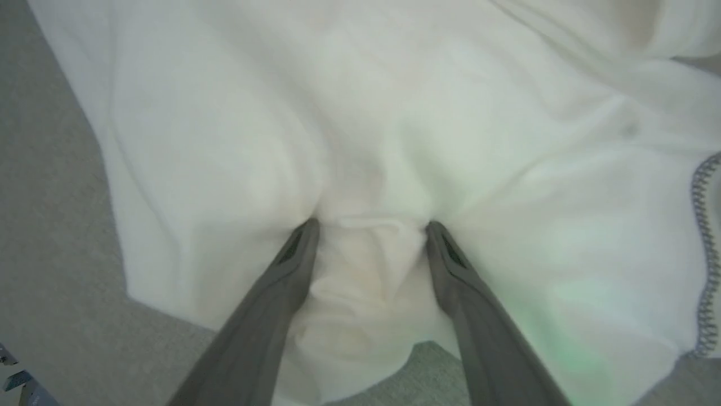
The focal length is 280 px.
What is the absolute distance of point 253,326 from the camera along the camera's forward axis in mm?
67

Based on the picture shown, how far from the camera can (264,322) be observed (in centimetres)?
6.9

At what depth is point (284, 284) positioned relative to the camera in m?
0.08
